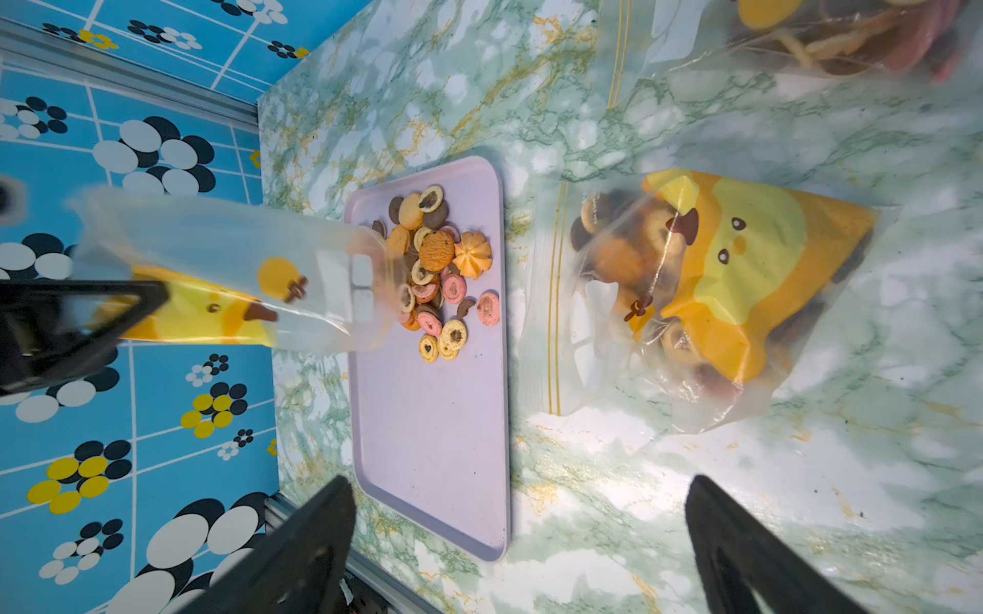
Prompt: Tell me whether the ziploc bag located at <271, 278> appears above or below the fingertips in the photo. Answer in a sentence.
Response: The ziploc bag located at <271, 278> appears above the fingertips in the photo.

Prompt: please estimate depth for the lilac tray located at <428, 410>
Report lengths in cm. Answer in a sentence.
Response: It's 39.3 cm away.

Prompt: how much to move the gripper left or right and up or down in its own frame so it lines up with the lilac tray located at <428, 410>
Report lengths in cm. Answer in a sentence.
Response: Shift 9.7 cm left and 19.3 cm down.

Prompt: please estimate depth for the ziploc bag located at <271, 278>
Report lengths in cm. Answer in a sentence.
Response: It's 25.6 cm away.

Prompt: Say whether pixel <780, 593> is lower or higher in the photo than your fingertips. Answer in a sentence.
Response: In the photo, pixel <780, 593> appears lower than the fingertips.

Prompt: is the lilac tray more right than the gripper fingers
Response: No

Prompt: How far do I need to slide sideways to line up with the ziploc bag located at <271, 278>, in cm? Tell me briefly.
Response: About 18.1 cm left, I think.

